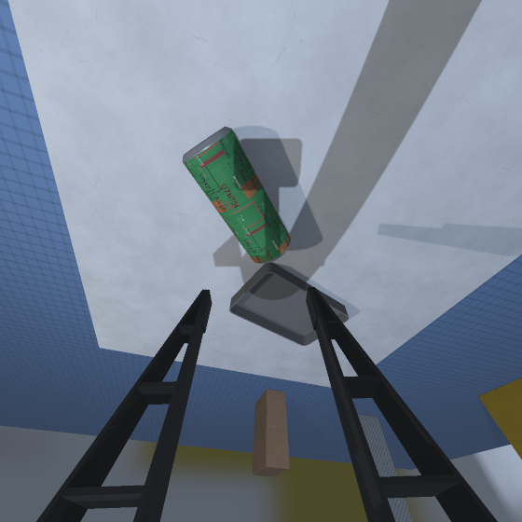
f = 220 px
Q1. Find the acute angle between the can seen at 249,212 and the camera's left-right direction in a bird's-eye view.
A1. 61°

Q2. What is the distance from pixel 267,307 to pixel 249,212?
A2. 203 mm

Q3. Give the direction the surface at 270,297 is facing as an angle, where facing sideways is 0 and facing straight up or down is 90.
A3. 90°

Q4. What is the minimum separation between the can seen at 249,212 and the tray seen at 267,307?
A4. 33 mm

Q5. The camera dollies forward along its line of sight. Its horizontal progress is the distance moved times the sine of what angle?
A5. 38°

